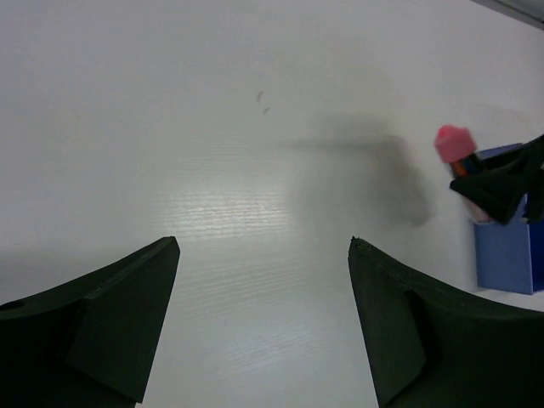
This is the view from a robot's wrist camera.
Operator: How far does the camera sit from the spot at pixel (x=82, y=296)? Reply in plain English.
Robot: The range from the camera to the spot at pixel (x=82, y=296) is 8.2 cm.
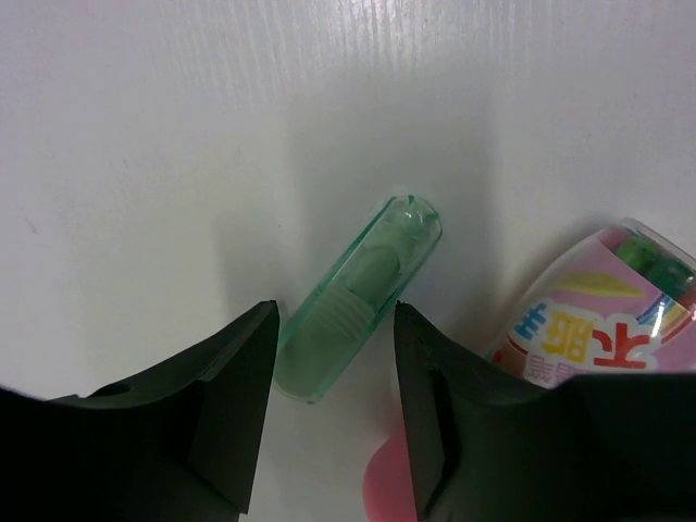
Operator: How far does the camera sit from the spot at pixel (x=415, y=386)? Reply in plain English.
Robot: The range from the camera to the spot at pixel (x=415, y=386) is 10.3 cm.
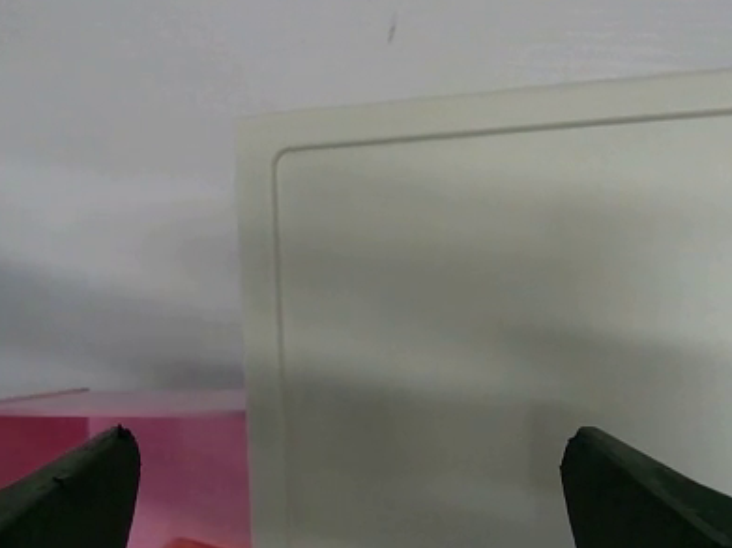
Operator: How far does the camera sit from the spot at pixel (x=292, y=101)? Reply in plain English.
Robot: The range from the camera to the spot at pixel (x=292, y=101) is 36.0 cm.
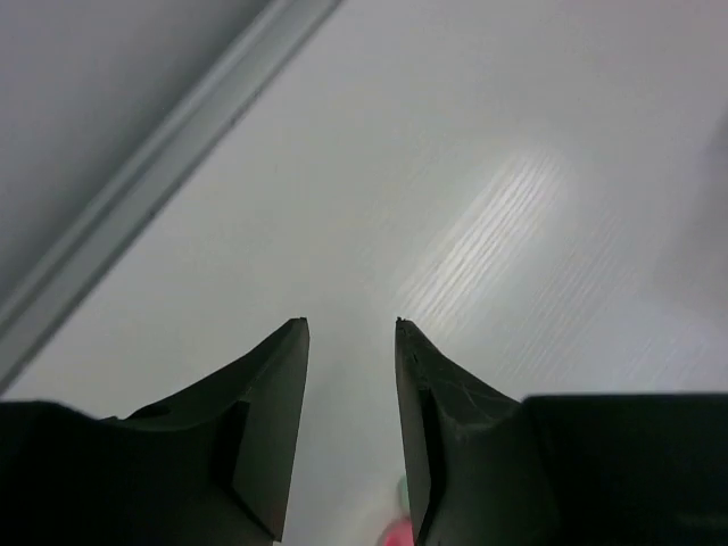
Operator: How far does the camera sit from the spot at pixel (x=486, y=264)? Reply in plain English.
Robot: The range from the camera to the spot at pixel (x=486, y=264) is 31.0 cm.
